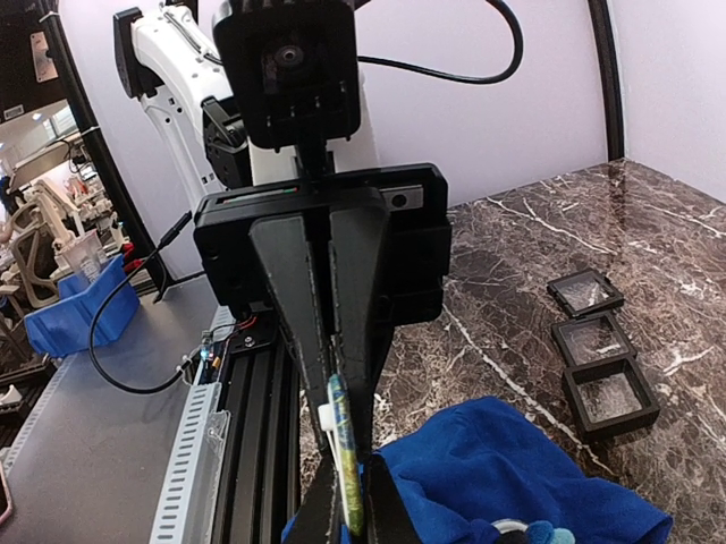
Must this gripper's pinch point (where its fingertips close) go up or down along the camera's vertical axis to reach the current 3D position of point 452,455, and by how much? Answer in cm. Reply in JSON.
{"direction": "down", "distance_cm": 5.8}

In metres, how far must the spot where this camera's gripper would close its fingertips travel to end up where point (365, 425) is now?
0.012

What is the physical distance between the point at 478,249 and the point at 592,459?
35.2 cm

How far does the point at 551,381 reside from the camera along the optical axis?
1.028 ft

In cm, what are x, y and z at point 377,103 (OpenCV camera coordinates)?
(4.1, -28.4, 61.2)

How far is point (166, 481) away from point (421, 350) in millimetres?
306

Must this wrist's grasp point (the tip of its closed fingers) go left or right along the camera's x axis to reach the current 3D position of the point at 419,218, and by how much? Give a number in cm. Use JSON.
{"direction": "right", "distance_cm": 2.7}

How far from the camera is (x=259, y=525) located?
277 millimetres

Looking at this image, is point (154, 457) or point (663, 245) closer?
point (154, 457)

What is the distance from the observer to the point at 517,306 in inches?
16.23

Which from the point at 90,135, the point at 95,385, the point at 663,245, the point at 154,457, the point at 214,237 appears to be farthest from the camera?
the point at 90,135

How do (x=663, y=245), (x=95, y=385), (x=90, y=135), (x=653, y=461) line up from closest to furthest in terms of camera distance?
(x=653, y=461), (x=663, y=245), (x=95, y=385), (x=90, y=135)

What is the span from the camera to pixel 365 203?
138 millimetres

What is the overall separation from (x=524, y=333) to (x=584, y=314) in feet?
0.230

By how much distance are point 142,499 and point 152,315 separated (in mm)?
417

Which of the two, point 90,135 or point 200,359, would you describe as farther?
point 90,135

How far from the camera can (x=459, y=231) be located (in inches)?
23.61

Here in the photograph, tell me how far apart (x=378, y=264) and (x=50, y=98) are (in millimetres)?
925

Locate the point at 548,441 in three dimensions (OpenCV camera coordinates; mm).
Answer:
(137, 118, 230)

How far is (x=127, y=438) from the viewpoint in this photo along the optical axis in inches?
15.53

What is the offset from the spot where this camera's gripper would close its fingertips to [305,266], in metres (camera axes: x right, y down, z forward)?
(-0.015, -0.054, 0.030)

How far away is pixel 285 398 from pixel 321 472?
346 mm

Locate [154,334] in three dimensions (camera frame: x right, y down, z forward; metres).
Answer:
(-0.338, 0.107, 0.598)

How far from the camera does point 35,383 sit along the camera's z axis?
1.860 feet

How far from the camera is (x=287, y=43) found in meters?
0.094

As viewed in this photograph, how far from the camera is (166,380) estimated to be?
48.0 cm

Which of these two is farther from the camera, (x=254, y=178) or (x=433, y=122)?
(x=433, y=122)
